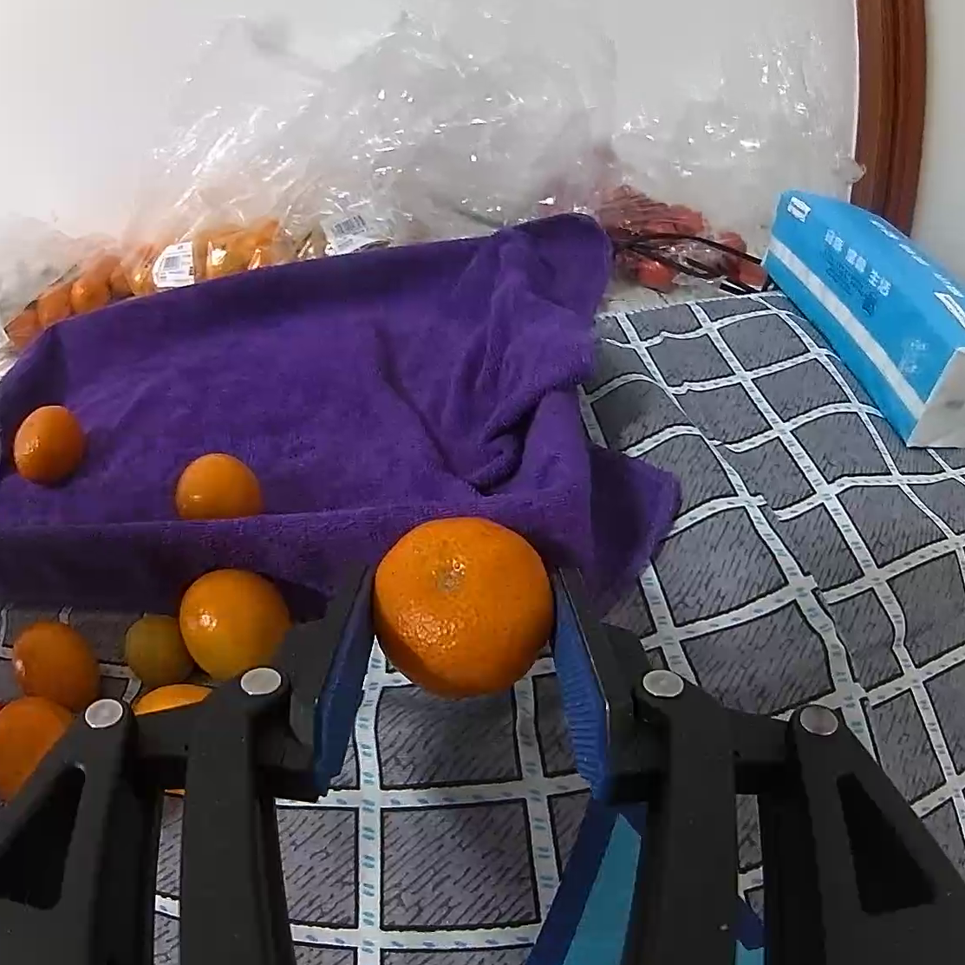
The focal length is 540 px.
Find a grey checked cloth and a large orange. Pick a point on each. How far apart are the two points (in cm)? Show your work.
Grey checked cloth: pixel (902, 621), depth: about 11.7 cm
Large orange: pixel (463, 597), depth: about 10.1 cm
Difference across the image: about 13.8 cm
Depth difference = 11.7 - 10.1 = 1.6 cm
Straight-line distance = sqrt(difference across the image^2 + depth difference^2) = sqrt(13.8^2 + 1.6^2) = 13.9 cm
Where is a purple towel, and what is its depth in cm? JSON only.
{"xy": [391, 390], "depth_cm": 23.4}
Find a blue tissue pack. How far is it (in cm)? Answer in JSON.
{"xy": [853, 284], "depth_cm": 19.5}
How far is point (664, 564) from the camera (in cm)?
15.8
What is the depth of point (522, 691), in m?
0.132
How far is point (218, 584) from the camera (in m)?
0.138
